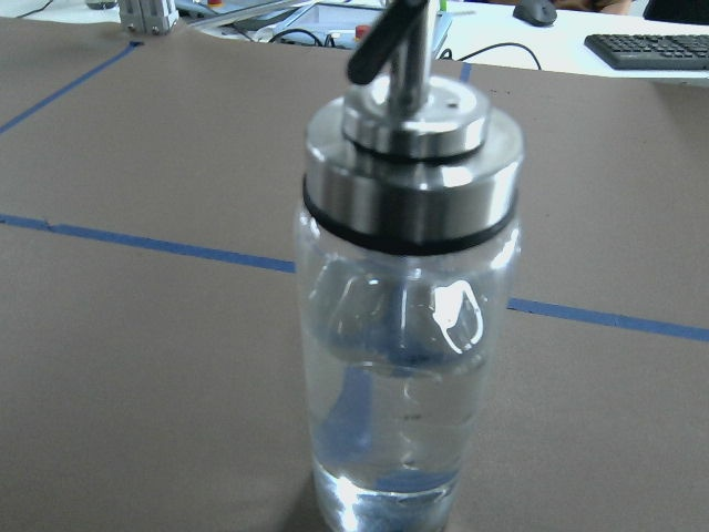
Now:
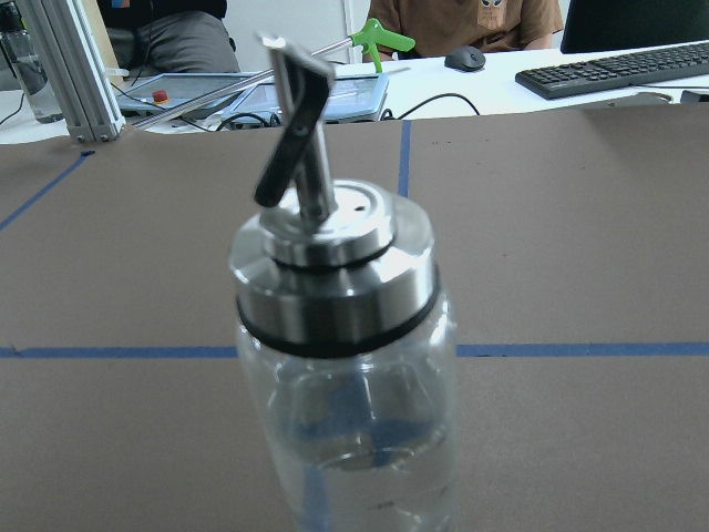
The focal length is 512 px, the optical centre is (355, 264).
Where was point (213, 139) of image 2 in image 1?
[265, 49]
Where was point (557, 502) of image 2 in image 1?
[561, 457]
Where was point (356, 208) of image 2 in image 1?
[448, 105]
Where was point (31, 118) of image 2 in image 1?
[81, 2]
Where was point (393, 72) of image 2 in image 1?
[458, 14]
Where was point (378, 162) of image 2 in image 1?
hidden
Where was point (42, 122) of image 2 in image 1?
[92, 8]
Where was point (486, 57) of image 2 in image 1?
[558, 13]
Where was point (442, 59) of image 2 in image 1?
[511, 8]
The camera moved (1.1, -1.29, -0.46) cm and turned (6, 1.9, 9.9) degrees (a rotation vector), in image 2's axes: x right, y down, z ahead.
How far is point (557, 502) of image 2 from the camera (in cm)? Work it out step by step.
Match in image 1: (561, 457)
Lens distortion: small
With the camera's turn undone = (561, 457) rotated by (-6, -1.9, -9.9) degrees = (585, 479)
Shift in x = 585 - 557 = 28 px
Pixels from centre = 585 - 355 = 230 px
Depth = (focal length × move right - pixels from centre × move ahead) / shift = (512 × 1.1 - 230 × (-0.46)) / 28 = (563.2 - (-105.8)) / 28 = 669 / 28 = 23.9 cm
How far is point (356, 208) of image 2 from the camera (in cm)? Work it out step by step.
Match in image 1: (448, 105)
Lens distortion: small
With the camera's turn undone = (448, 105) rotated by (-6, -1.9, -9.9) degrees = (405, 151)
Shift in y = 151 - 208 = -57 px
Pixels from centre = 151 - 264 = -113 px
Depth = (focal length × move down - pixels from centre × move ahead) / shift = (512 × (-1.29) - (-113) × (-0.46)) / (-57) = (-660.48 - 51.98) / (-57) = -712.46 / (-57) = 12.5 cm
